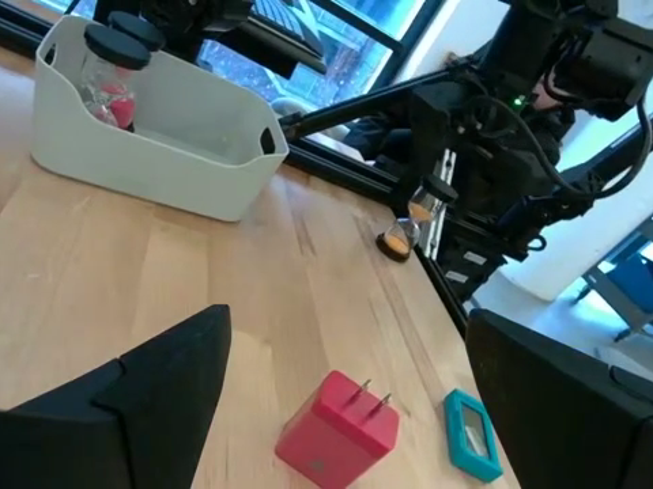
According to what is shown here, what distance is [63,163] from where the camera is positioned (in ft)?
1.049

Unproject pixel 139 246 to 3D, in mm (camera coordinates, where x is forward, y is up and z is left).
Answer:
(317, -2, 138)

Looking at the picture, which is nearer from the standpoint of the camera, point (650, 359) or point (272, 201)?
point (272, 201)

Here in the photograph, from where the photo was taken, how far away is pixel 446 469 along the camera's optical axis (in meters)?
0.311

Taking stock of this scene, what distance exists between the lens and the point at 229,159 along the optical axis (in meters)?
0.476

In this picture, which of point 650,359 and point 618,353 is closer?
point 618,353

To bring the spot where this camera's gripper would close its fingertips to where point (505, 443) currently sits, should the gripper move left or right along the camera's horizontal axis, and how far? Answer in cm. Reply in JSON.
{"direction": "right", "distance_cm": 3.1}

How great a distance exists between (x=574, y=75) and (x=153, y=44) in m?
0.362

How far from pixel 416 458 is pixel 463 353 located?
16.5cm

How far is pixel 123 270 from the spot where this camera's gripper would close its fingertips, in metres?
0.229

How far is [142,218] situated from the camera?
13.49 inches

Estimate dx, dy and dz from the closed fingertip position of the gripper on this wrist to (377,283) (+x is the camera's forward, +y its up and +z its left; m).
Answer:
(0.355, -0.021, -0.048)

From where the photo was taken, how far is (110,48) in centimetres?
30.3

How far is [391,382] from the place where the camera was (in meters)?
0.351

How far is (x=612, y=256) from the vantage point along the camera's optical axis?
3.357 m

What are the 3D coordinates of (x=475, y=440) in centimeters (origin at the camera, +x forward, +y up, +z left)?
(33.1, -14.7, -11.1)

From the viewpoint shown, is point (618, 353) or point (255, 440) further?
point (618, 353)

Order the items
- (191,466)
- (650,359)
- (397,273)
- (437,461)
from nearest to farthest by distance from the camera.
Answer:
(191,466)
(437,461)
(397,273)
(650,359)

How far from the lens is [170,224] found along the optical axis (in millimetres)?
356

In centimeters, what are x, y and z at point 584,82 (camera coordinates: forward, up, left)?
(39.0, 14.1, -22.3)

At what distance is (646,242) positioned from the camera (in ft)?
10.682

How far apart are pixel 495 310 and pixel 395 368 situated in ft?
8.748

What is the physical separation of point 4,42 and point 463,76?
45.8 cm

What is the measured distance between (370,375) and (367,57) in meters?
3.207

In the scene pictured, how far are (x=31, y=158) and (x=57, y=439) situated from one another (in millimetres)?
355

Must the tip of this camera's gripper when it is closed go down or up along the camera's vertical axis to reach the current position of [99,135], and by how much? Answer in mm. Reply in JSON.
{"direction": "up", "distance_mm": 99}

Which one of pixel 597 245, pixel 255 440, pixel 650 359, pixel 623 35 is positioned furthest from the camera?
pixel 650 359
